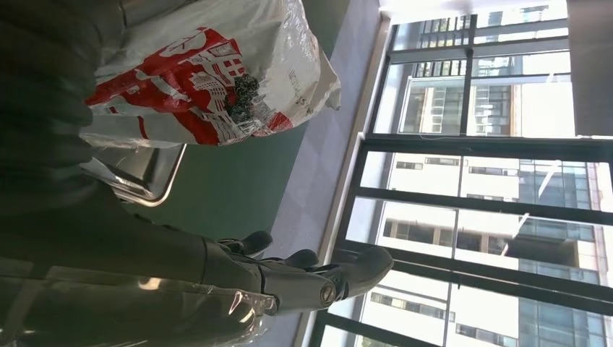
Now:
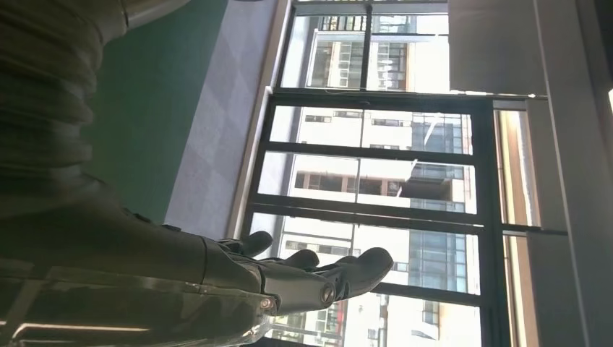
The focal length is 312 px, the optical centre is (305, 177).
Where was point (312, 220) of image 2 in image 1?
[400, 273]
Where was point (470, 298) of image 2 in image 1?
out of view
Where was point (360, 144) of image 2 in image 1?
[458, 193]
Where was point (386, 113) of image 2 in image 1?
[487, 160]
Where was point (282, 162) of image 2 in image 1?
[371, 208]
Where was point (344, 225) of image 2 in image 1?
[437, 283]
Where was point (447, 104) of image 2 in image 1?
[565, 150]
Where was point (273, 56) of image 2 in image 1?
[365, 103]
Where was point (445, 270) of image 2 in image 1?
out of view
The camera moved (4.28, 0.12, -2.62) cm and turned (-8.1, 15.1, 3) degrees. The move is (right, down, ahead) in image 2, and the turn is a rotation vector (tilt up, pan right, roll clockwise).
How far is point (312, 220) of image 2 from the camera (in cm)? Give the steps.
Match in image 1: (400, 273)
Lens distortion: small
With the camera's turn undone = (400, 273) rotated by (8.1, -15.1, -3) degrees = (317, 221)
Shift in x = 317 - 312 = 5 px, too small to triangulate
Estimated depth ~ 253.5 cm
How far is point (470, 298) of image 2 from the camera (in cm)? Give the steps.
Match in image 1: out of view, so can't triangulate
Estimated depth ~ 207.9 cm
